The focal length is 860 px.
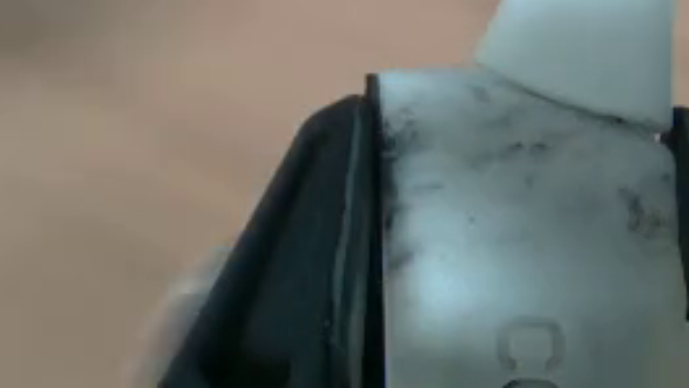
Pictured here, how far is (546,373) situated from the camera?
0.384 feet

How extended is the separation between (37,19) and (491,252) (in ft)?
1.920

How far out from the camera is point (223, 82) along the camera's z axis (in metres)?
0.583

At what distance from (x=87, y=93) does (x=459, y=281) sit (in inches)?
20.03

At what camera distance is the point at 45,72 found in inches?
23.76

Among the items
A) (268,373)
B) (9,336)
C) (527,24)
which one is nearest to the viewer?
(268,373)

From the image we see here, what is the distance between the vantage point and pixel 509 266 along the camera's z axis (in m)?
0.118

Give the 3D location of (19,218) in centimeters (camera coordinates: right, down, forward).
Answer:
(-18.6, 1.3, 52.8)

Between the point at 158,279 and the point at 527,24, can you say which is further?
the point at 158,279

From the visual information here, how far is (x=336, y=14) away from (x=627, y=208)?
0.516m

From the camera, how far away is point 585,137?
121mm

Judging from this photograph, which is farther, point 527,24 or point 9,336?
point 9,336

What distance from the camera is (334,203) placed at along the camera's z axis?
0.109 meters

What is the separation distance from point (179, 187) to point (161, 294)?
0.242ft

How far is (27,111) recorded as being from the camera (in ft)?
1.908

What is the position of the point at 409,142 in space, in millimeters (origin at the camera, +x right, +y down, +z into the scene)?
(10, -8, 125)

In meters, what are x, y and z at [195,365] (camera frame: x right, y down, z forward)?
(-0.014, 0.016, 0.086)

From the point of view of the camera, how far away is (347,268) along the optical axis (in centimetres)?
10.3

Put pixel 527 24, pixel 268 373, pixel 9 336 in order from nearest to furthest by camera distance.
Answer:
pixel 268 373 < pixel 527 24 < pixel 9 336

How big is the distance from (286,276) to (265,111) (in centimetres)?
47.0

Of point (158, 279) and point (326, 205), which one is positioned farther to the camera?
point (158, 279)

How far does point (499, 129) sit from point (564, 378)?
36 millimetres

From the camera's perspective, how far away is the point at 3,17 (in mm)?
643
